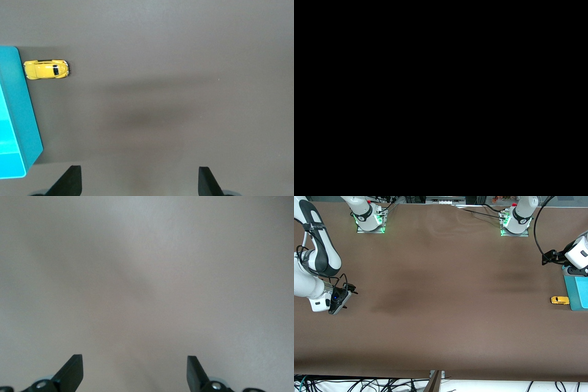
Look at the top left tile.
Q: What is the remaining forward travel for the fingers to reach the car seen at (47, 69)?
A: About 33.5 cm.
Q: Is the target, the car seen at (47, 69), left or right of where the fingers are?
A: Left.
